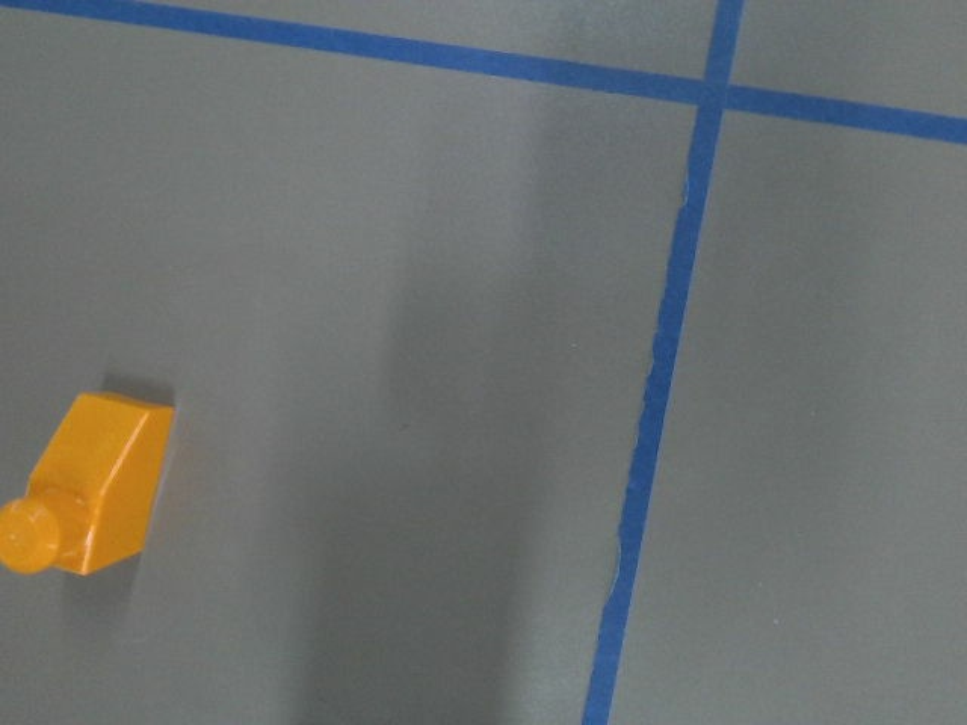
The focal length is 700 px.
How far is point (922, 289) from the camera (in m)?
0.27
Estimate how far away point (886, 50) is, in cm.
27.2
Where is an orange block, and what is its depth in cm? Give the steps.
Location: (82, 517)
Endpoints: (62, 568), (103, 393)
Size in the image = √((103 - 62)² + (568 - 393)²) = 180 px
Physical size ≈ 6.8 cm
Distance from the camera = focal length · physical size / size in the image = 700 · 6.8 / 180 = 26.4 cm
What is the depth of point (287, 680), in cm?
29.1
